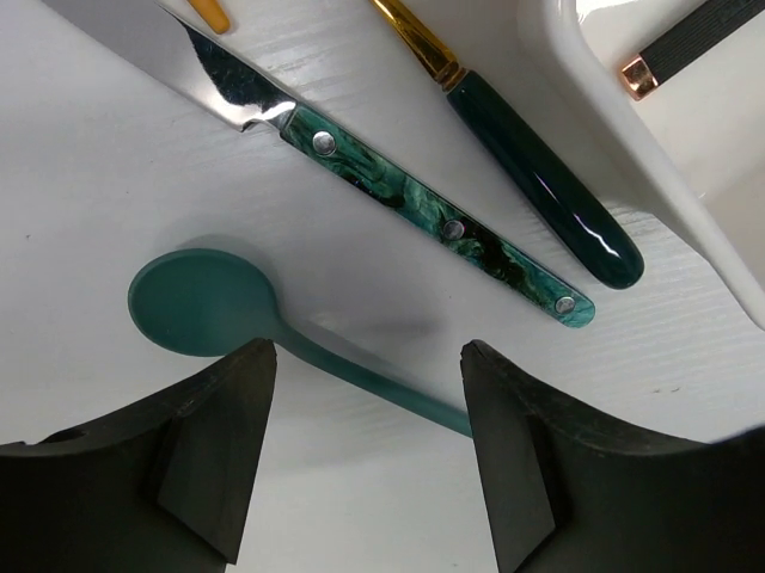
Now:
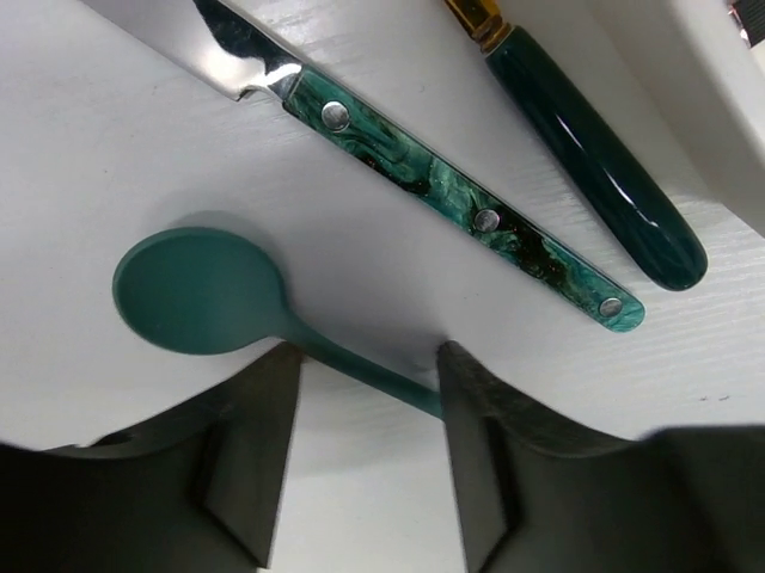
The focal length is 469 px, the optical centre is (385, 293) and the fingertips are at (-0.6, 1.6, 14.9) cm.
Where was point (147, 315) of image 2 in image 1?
[158, 323]
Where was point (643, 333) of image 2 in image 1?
[596, 329]
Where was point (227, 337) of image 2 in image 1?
[224, 342]
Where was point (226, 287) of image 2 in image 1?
[225, 297]
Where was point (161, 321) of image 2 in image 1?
[170, 328]
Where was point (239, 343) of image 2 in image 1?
[235, 347]
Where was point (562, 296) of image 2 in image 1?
[522, 295]
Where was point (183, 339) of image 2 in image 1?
[187, 343]
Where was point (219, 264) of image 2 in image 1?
[220, 277]
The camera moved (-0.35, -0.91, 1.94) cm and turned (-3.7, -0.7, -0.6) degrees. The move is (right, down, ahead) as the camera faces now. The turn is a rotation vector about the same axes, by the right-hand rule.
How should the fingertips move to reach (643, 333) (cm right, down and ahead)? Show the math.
Match in image 1: (596, 329)
Lens distortion: small
Without the rotation = (596, 329) rotated by (3.7, 0.7, 0.6) degrees = (602, 301)
Parallax in x = 602 − 643 = -41 px
Pixels from centre = 602 − 385 = 217 px
Depth = (focal length × move right − pixels from centre × move ahead) ÷ parallax = (469 × (-0.35) − 217 × 1.94) ÷ (-41) = (-164.15 − 420.98) ÷ (-41) = -585.13 ÷ (-41) = 14.3 cm
Right of the camera = (x − centre x) × depth ÷ focal length = (643 − 385) × 14.3 ÷ 469 = 7.9 cm
Down from the camera = (y − centre y) × depth ÷ focal length = (333 − 293) × 14.3 ÷ 469 = 1.2 cm
Offset = (right, down, depth) − fingertips = (7.9, 1.2, 14.3) − (-0.6, 1.6, 14.9) = (8.5, -0.4, -0.6) cm
Between the fingers? no
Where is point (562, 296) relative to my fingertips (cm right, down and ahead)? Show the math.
Match in image 1: (522, 295)
Lens distortion: small
Without the rotation = (522, 295) rotated by (3.7, 0.7, 0.6) degrees = (529, 266)
Parallax in x = 529 − 562 = -33 px
Pixels from centre = 529 − 385 = 144 px
Depth = (focal length × move right − pixels from centre × move ahead) ÷ parallax = (469 × (-0.35) − 144 × 1.94) ÷ (-33) = (-164.15 − 279.36) ÷ (-33) = -443.51 ÷ (-33) = 13.4 cm
Right of the camera = (x − centre x) × depth ÷ focal length = (562 − 385) × 13.4 ÷ 469 = 5.1 cm
Down from the camera = (y − centre y) × depth ÷ focal length = (296 − 293) × 13.4 ÷ 469 = 0.1 cm
Offset = (right, down, depth) − fingertips = (5.1, 0.1, 13.4) − (-0.6, 1.6, 14.9) = (5.7, -1.5, -1.5) cm
Between the fingers? no
